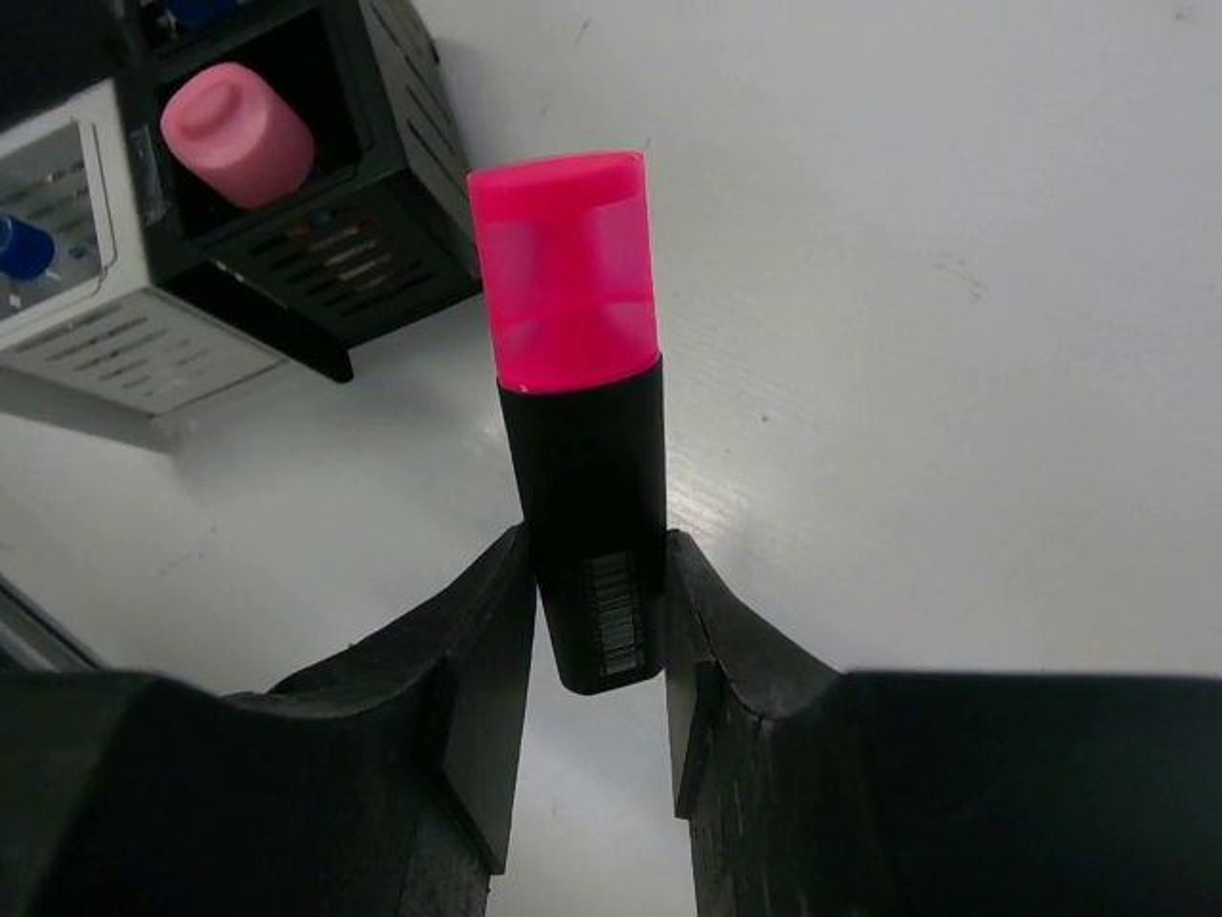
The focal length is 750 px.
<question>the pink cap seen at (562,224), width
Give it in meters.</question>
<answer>around 0.025 m</answer>
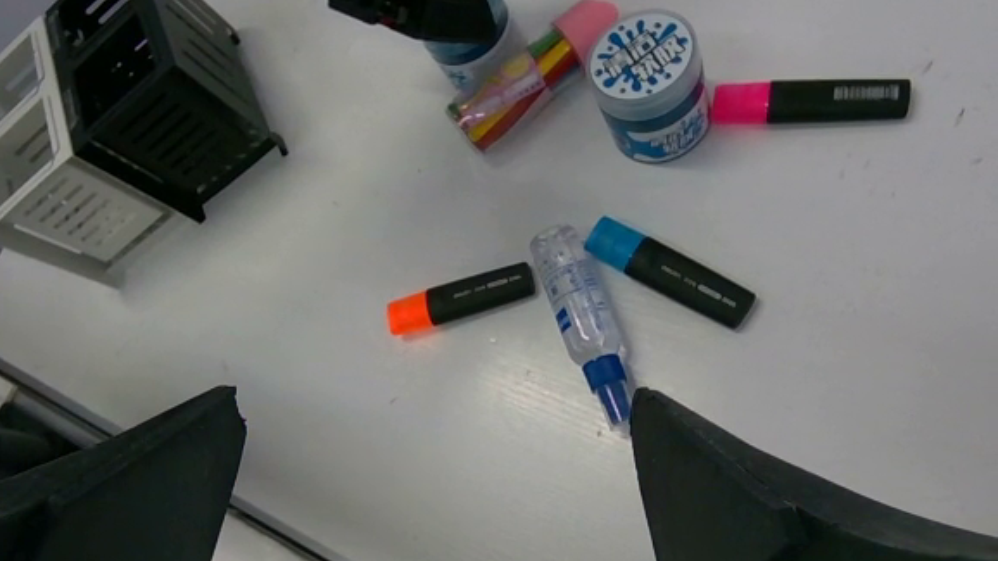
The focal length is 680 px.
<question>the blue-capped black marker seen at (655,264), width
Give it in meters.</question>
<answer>around 0.025 m</answer>
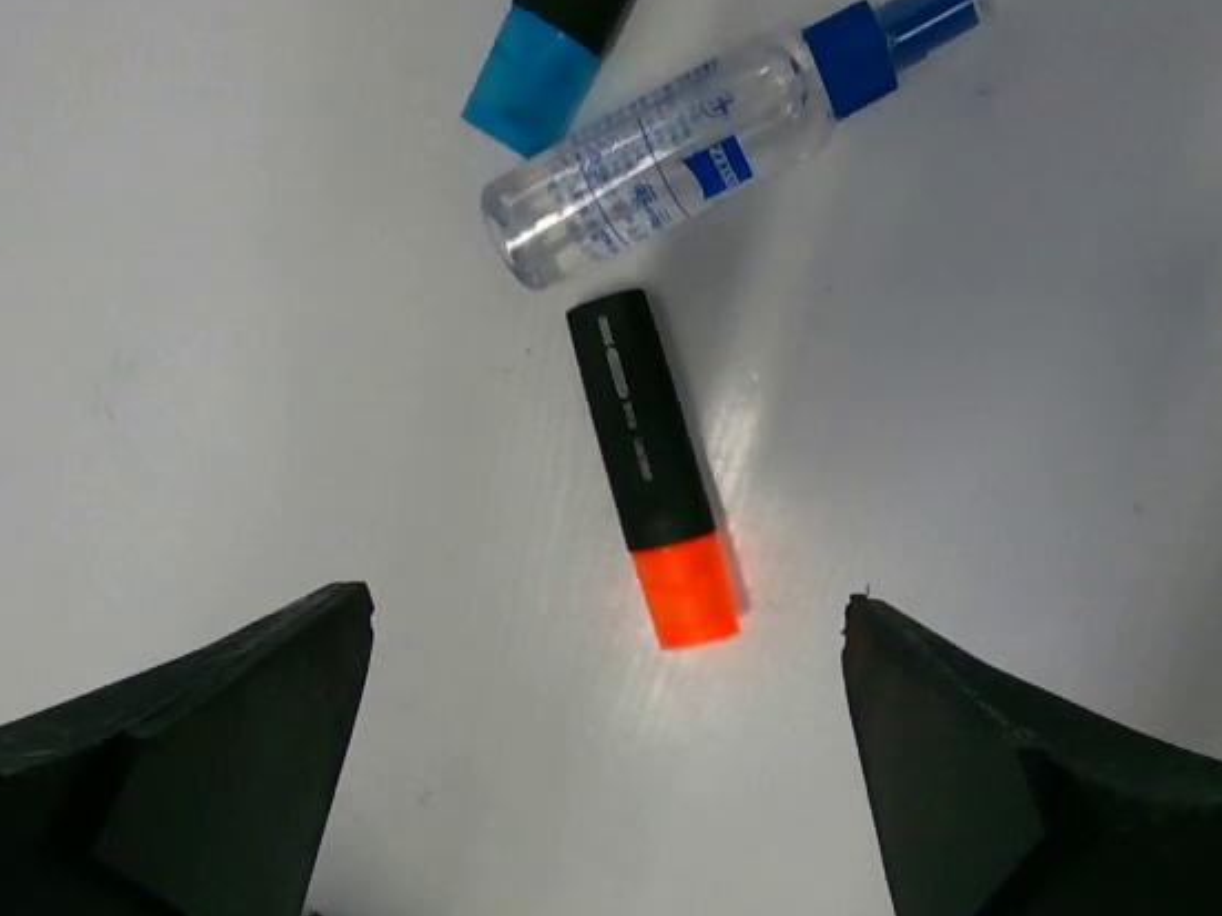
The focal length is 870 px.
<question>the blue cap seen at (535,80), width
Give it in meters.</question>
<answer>around 0.026 m</answer>
